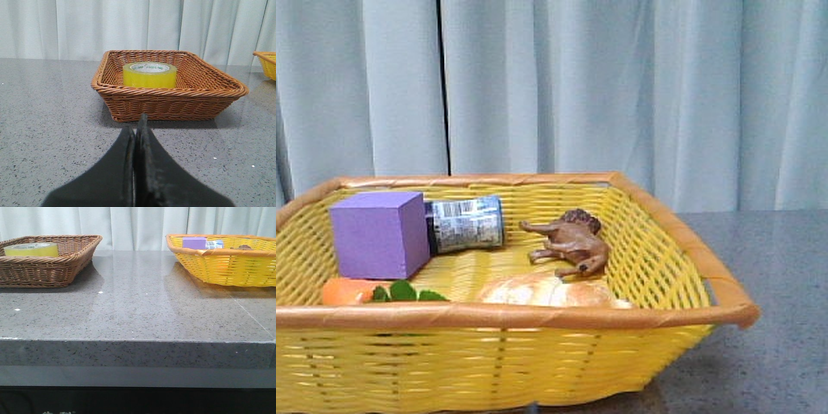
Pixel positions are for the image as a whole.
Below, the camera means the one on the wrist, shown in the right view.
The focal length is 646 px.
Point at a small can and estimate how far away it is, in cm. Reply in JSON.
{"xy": [467, 221], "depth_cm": 57.6}
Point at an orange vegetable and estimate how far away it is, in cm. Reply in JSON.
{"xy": [356, 290], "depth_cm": 37.6}
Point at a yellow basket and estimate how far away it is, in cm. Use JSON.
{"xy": [421, 355], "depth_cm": 27.9}
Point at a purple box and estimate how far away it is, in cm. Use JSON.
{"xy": [377, 231], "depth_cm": 51.1}
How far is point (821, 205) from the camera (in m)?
0.758
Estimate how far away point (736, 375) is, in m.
0.374
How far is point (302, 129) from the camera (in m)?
0.748
